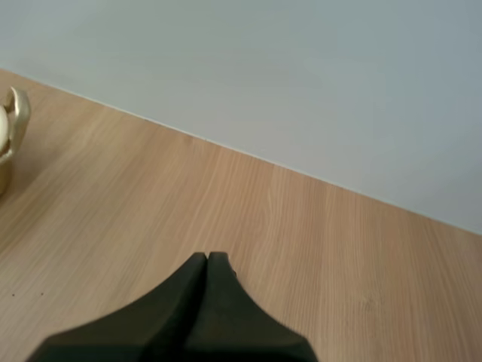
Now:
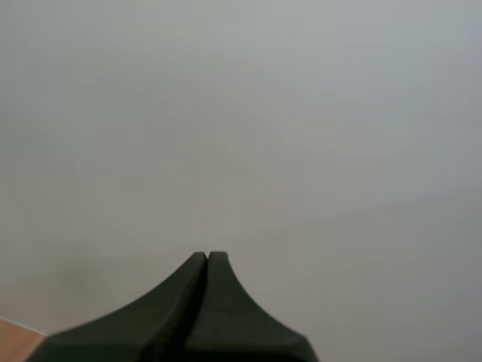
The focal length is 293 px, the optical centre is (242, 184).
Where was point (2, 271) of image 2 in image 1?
[43, 17]
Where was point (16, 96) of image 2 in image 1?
out of view
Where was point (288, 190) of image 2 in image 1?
out of view
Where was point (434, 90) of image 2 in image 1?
out of view
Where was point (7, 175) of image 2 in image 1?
out of view
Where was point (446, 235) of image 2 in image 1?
out of view
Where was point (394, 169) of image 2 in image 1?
out of view
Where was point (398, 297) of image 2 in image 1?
out of view
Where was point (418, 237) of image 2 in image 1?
out of view
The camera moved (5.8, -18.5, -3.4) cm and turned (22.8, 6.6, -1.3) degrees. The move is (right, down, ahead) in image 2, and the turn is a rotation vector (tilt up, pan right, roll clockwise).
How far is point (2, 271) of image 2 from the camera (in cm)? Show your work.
In image 1: (43, 17)
Lens distortion: small
Without the rotation = (43, 17) rotated by (-22.8, -6.6, 1.3) degrees = (24, 137)
Disparity in y = 137 − 271 = -134 px
Pixels from centre = 137 − 184 = -47 px
Depth = (focal length × move down − pixels from centre × move ahead) ÷ disparity = (293 × (-18.5) − (-47) × (-3.4)) ÷ (-134) = (-5420.5 − 159.8) ÷ (-134) = -5580.3 ÷ (-134) = 41.6 cm
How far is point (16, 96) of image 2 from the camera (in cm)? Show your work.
In image 1: out of view, so can't triangulate
Estimated depth ≈ 29.0 cm
